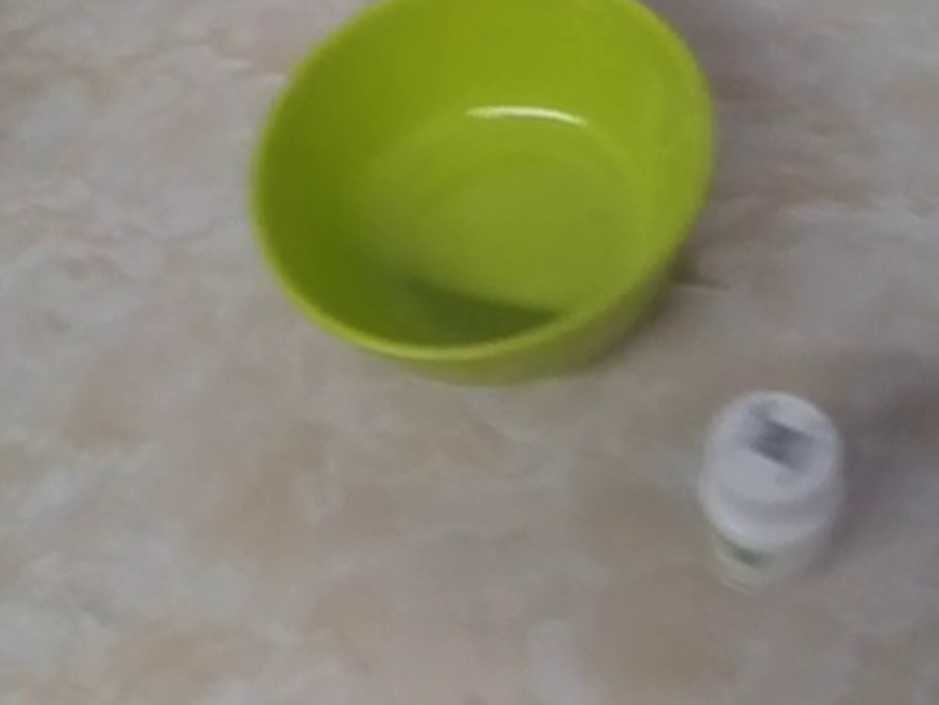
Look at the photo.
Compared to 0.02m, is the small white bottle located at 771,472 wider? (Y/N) Y
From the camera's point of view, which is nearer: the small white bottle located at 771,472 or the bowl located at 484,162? The small white bottle
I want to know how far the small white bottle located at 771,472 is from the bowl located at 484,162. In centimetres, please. Around 13.5cm
